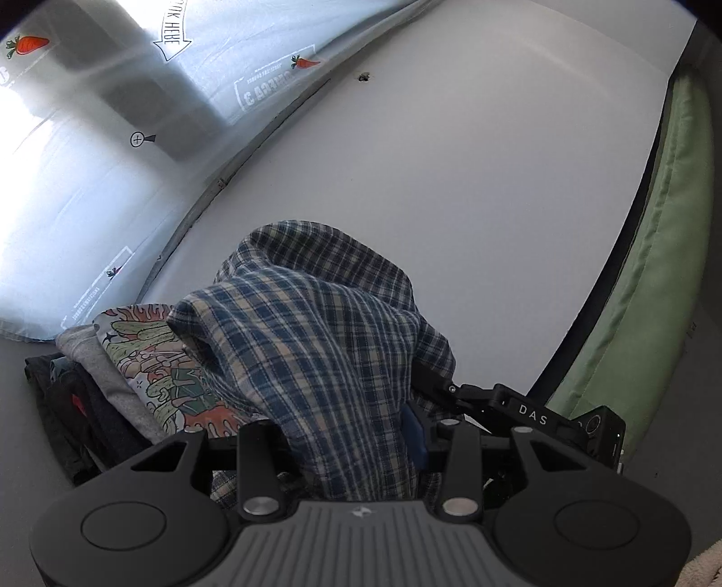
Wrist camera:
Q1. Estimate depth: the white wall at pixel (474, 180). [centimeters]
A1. Roughly 57.6 cm from the viewpoint.

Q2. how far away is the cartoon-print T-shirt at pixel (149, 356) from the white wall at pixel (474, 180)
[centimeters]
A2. 61.0 cm

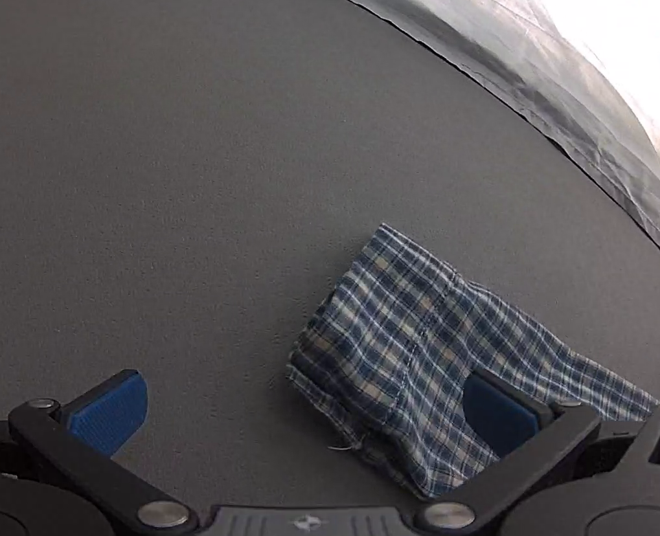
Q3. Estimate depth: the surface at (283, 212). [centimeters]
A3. Roughly 23.5 cm from the viewpoint.

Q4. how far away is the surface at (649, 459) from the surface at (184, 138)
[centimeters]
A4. 23.9 cm

